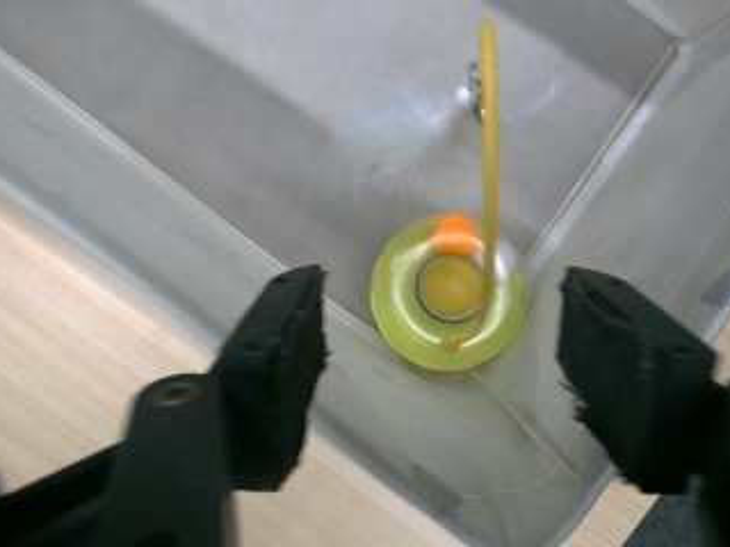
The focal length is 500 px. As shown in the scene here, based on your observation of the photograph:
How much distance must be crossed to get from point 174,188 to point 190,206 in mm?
18

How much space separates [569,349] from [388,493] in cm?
27.2

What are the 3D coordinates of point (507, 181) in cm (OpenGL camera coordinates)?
(9.1, 5.9, -31.1)

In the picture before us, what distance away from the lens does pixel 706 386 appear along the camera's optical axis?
6.7 centimetres

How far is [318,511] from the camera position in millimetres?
337

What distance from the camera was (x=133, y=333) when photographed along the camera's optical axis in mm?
346

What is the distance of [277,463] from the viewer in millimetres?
77

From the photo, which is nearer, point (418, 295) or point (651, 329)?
point (651, 329)

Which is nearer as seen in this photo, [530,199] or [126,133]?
[530,199]

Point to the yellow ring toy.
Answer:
(452, 295)

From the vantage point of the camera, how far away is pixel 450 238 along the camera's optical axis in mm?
266

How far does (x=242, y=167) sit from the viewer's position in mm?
329

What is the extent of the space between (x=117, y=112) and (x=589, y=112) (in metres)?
0.307

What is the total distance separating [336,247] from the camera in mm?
324

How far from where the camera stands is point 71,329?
13.80 inches

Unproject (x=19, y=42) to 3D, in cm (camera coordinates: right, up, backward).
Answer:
(-22.9, 15.4, -34.4)

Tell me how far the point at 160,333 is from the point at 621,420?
1.057 feet

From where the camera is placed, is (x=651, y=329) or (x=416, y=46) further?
(x=416, y=46)
